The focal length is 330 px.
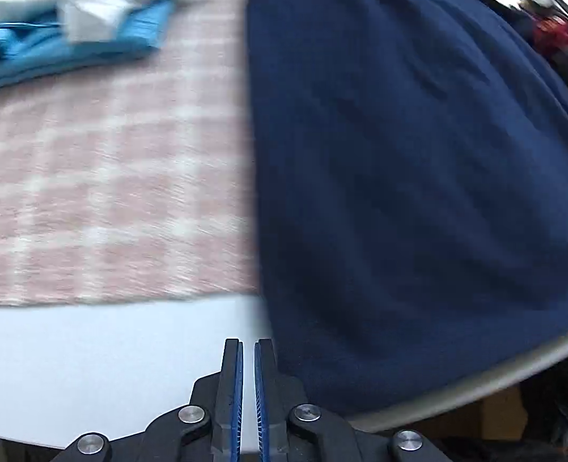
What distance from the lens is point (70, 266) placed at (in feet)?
0.566

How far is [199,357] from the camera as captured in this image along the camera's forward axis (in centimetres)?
16.5

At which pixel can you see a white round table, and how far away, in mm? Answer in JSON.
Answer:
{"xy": [50, 369], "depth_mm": 151}

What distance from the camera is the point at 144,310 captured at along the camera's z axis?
0.557ft

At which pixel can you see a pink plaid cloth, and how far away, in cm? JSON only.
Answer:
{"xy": [76, 200], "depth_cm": 18.9}

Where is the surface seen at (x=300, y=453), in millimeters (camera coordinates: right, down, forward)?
(5, 51, 63)

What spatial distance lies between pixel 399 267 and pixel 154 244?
0.140 meters

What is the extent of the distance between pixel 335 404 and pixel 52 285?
0.181 metres

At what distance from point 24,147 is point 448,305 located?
0.328 meters

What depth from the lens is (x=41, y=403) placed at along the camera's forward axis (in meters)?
0.141

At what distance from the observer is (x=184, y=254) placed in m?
0.181

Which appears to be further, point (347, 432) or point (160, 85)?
point (160, 85)

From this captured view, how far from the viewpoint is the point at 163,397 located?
0.508 ft

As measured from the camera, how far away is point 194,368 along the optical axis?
0.162 meters

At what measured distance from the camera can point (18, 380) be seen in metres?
0.142

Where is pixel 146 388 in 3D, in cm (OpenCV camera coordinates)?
(-7.6, 8.8, 15.6)

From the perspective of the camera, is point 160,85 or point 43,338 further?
point 160,85

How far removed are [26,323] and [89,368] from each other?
0.190ft
